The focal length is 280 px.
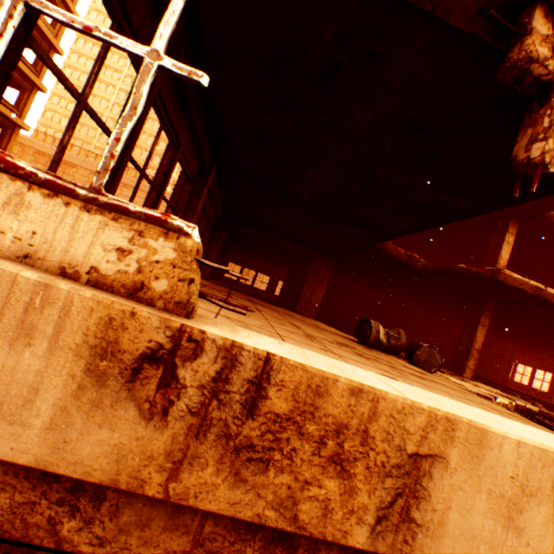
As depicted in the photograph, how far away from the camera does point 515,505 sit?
133 centimetres

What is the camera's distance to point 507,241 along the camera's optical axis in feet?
31.6

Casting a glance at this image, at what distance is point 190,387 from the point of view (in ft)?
3.69

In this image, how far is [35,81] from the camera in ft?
61.9

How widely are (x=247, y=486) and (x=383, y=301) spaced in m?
17.4

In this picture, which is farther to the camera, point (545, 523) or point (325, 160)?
point (325, 160)

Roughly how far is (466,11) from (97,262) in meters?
2.59

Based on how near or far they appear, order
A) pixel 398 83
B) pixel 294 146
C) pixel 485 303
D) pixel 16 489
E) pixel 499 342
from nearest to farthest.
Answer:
1. pixel 16 489
2. pixel 398 83
3. pixel 294 146
4. pixel 485 303
5. pixel 499 342

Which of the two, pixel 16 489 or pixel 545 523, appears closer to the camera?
pixel 16 489

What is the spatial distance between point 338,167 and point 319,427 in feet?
13.9

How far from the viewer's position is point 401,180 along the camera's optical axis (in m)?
4.29

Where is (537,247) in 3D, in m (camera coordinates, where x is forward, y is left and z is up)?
(11.00, -10.36, 1.19)

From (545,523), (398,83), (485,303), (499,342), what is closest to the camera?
(545,523)

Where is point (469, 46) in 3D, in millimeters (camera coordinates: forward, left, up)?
(2164, -1505, 1802)

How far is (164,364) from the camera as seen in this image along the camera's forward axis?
43.8 inches

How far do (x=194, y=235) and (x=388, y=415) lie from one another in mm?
1221

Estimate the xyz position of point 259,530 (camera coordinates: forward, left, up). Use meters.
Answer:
(1.28, 0.08, -1.17)

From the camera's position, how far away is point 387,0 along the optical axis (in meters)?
2.06

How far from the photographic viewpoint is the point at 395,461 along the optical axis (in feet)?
4.09

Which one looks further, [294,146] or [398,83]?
[294,146]

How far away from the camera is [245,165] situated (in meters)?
5.79

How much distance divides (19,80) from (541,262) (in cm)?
3149

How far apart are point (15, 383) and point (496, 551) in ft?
7.31
